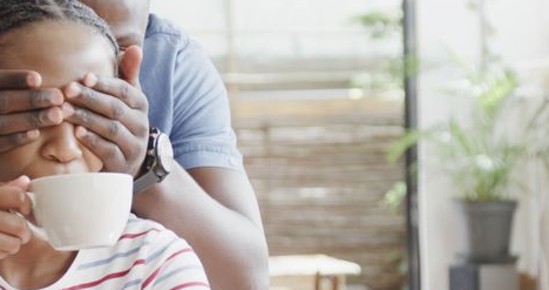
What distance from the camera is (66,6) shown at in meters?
1.18

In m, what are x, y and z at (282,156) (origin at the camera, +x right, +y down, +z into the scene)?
(0.05, 0.08, 8.74)

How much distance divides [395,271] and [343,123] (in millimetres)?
1007

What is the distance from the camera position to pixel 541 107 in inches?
227

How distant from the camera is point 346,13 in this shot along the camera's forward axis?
8.63 m

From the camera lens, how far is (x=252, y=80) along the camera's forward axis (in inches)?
339

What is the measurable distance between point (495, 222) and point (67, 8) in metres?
4.74

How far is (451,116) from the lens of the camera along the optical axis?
604 centimetres

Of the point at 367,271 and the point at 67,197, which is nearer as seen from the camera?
the point at 67,197

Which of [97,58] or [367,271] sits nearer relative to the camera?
[97,58]

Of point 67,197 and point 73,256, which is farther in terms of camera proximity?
point 73,256

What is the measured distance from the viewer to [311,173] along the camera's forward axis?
8.77m

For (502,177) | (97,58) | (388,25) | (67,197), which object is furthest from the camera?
(388,25)

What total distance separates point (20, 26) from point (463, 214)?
4.80 meters

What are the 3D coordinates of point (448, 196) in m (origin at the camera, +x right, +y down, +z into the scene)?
(0.78, 0.23, 6.11)

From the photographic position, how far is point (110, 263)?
113 centimetres

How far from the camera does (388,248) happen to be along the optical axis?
28.8 feet

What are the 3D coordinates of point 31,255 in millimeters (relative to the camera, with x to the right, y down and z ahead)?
(-198, 90, 1105)

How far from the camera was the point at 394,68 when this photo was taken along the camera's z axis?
5959mm

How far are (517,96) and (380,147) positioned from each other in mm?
2776

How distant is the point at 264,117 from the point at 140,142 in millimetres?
7566

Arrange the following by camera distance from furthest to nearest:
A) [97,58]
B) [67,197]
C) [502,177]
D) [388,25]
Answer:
[388,25]
[502,177]
[97,58]
[67,197]

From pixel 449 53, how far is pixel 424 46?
135 millimetres
